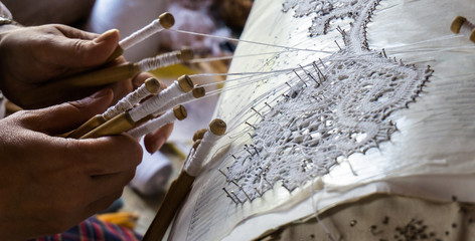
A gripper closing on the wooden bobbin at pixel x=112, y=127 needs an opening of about one centimetre.
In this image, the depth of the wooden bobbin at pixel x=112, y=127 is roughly fifty-one centimetres.
